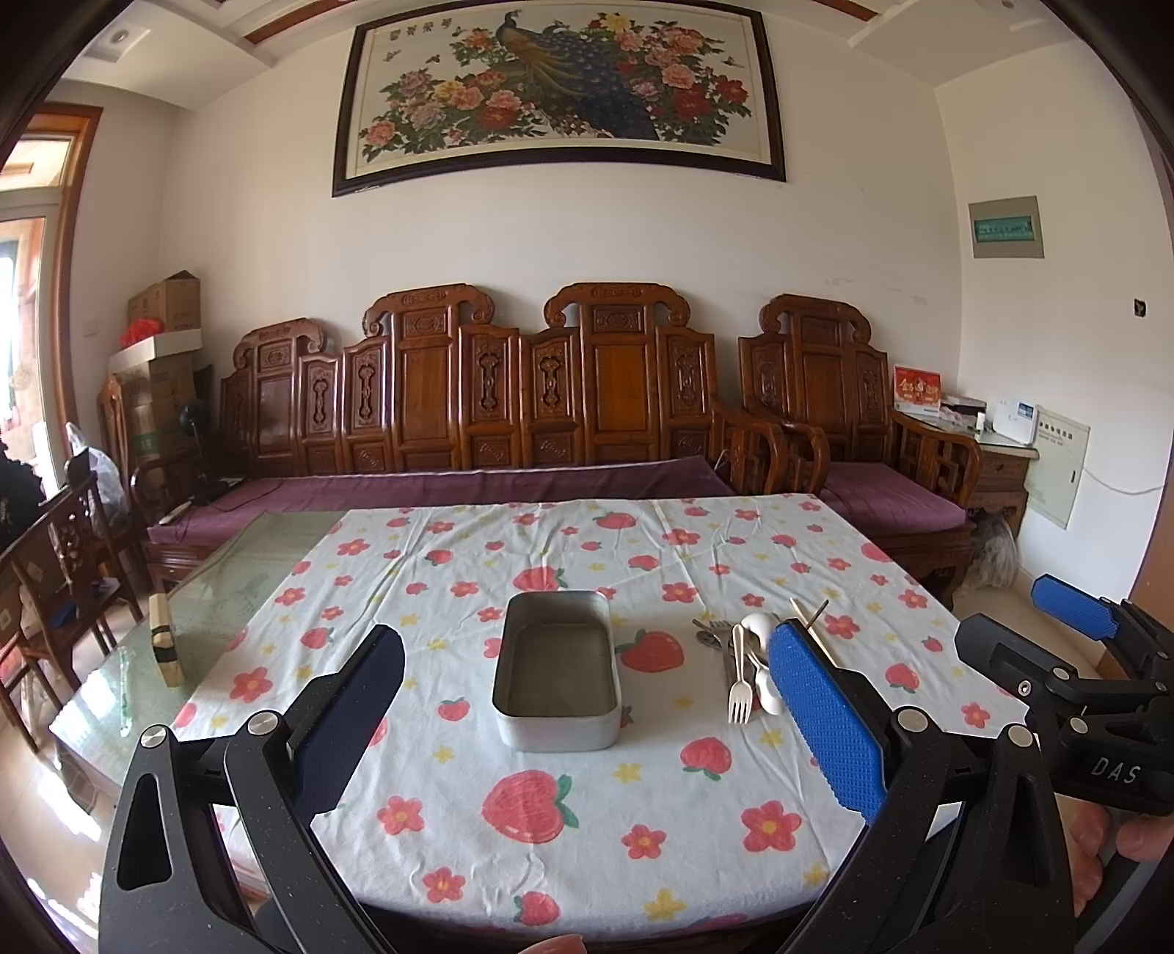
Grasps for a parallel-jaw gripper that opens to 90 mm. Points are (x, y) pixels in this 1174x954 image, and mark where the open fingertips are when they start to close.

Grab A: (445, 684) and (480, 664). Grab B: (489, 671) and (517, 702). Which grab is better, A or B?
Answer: B

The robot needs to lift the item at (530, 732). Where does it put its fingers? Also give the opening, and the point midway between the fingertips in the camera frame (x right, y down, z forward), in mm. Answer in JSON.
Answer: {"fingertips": [[479, 733], [522, 708]], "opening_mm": 51, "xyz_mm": [-82, 212, 390]}

